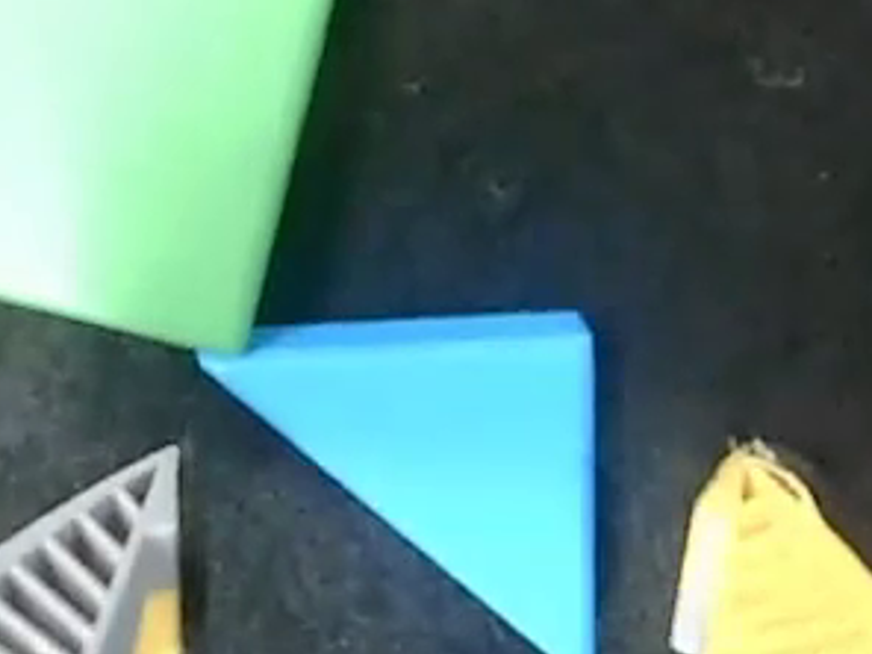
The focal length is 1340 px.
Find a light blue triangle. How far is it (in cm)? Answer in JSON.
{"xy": [458, 440], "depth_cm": 11.5}
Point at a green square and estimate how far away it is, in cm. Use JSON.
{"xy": [92, 86], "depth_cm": 10.5}
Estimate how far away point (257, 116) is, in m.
0.105
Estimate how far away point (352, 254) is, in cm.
11.9
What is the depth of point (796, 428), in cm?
12.2
